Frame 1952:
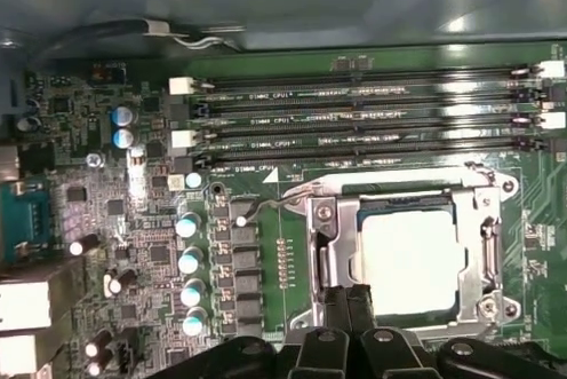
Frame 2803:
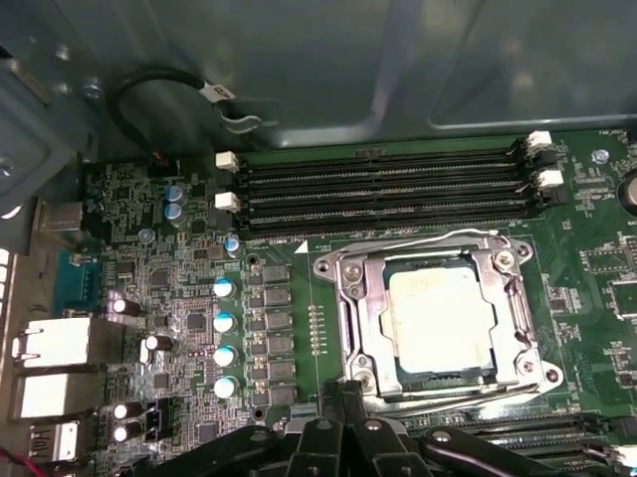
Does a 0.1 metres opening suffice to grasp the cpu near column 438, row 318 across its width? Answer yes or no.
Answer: yes
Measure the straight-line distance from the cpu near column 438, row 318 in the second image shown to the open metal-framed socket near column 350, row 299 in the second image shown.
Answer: 0.038 metres
